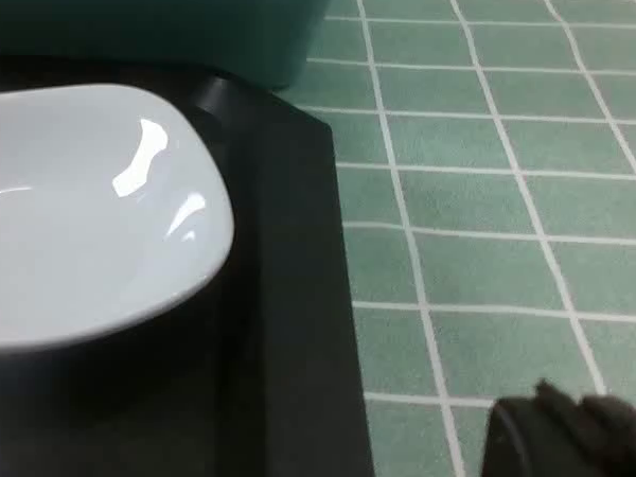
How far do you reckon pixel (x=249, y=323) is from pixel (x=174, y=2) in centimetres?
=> 14.4 cm
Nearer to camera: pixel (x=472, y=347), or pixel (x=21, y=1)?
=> Pixel (x=472, y=347)
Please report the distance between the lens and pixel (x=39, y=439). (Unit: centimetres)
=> 25.4 cm
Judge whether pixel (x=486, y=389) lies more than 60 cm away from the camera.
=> No
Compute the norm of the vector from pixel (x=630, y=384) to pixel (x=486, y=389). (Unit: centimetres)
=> 4.3 cm
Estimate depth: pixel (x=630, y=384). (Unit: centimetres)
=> 29.9 cm
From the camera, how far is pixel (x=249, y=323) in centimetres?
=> 28.2 cm
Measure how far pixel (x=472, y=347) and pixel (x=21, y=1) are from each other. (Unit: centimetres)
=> 21.1 cm
